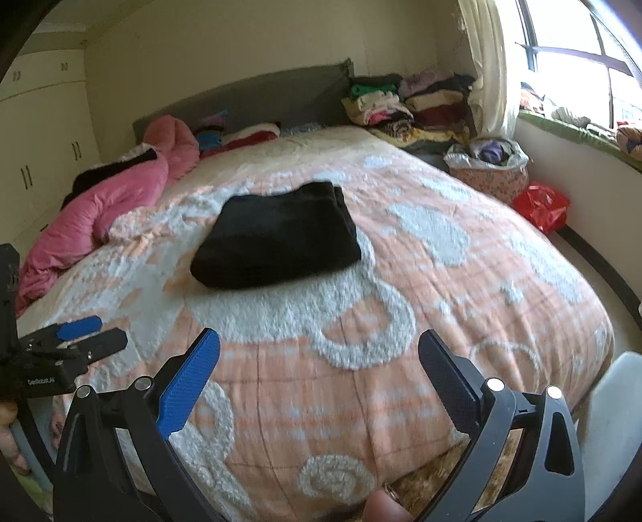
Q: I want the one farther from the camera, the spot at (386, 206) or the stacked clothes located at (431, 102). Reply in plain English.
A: The stacked clothes located at (431, 102), by depth.
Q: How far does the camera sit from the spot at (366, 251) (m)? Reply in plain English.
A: Its depth is about 0.296 m.
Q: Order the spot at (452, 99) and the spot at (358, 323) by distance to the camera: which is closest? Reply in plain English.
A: That would be the spot at (358, 323).
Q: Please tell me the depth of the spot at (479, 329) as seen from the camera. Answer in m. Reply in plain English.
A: 0.189 m from the camera.
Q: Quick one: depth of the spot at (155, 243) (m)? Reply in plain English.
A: Depth: 0.446 m.
